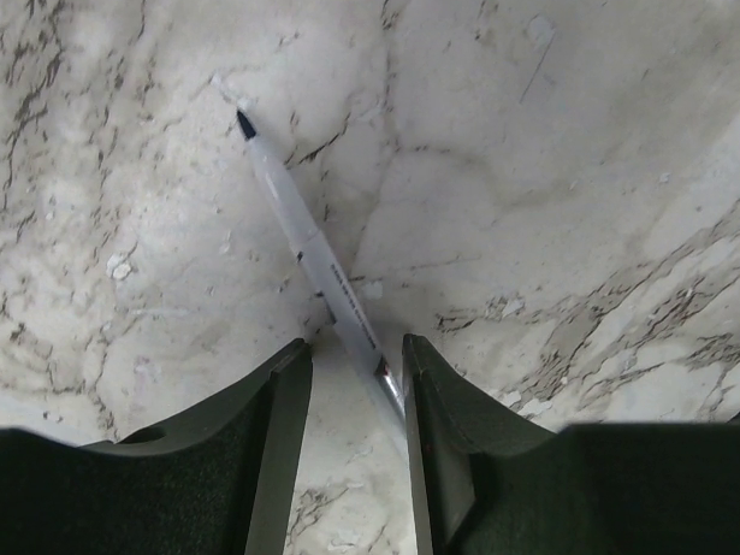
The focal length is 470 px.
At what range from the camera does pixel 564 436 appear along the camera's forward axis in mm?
34

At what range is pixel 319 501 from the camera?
0.588ft

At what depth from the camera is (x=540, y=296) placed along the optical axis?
151 mm

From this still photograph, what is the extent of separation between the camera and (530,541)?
1.63 inches

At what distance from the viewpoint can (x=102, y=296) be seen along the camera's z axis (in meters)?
0.137

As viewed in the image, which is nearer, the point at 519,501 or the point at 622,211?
the point at 519,501

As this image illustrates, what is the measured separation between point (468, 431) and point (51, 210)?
121 mm

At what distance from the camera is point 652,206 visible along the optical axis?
142 mm

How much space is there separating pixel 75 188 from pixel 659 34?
0.158 m

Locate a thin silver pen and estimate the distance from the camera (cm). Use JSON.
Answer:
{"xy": [311, 251], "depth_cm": 13.7}

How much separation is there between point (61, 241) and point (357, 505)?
0.450ft

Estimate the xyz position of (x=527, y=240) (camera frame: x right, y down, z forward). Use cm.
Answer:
(4.8, -1.1, 14.2)

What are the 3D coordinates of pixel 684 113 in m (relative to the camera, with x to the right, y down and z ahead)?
(0.088, -0.046, 0.131)

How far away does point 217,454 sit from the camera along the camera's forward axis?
0.064 m

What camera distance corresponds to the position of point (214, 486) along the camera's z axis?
2.36 inches

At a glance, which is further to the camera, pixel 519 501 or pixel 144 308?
pixel 144 308

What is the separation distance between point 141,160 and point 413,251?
77mm
